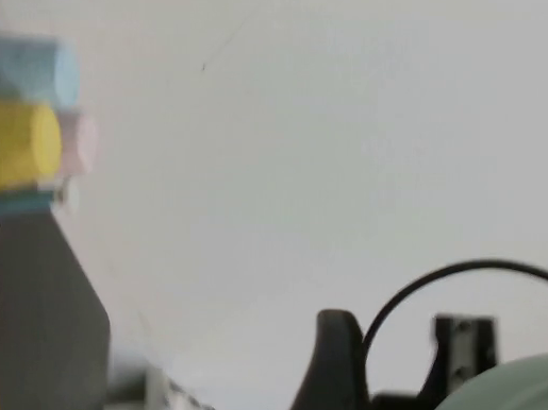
**Distance from the spot at pixel (x=397, y=286) to the spot at pixel (x=232, y=125)? [m] Answer in JSON.**
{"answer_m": 0.426}

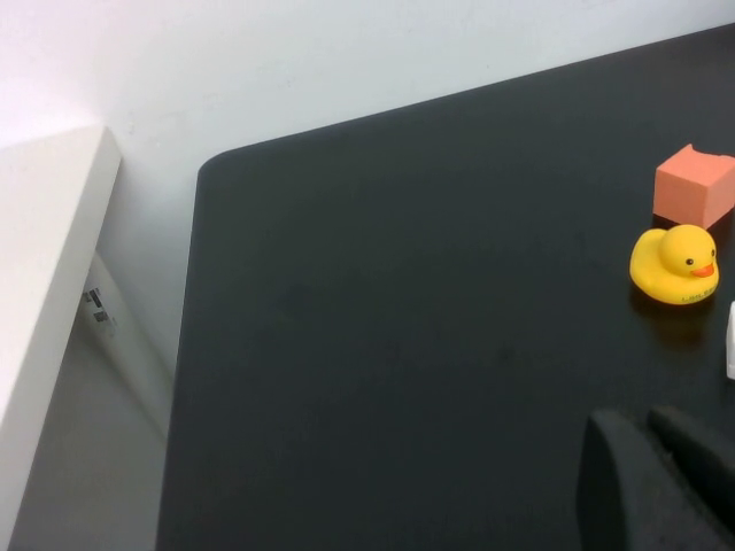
**Distance from the spot at pixel (x=250, y=247) to the spot at pixel (x=632, y=141)? [m] Answer in JSON.**
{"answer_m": 0.326}

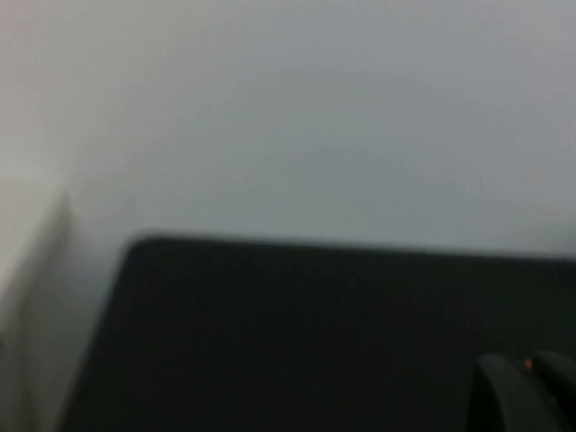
**Distance from the spot at pixel (x=124, y=414) to the spot at pixel (x=336, y=91)? [m] Answer in JSON.**
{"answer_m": 0.369}

